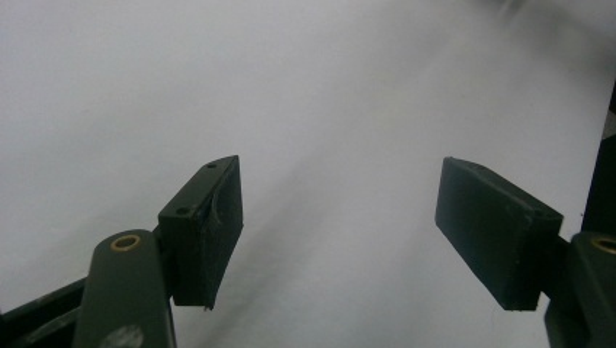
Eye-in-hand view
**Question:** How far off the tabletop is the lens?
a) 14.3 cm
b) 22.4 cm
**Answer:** a) 14.3 cm

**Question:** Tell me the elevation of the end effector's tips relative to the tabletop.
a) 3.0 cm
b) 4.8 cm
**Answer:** b) 4.8 cm

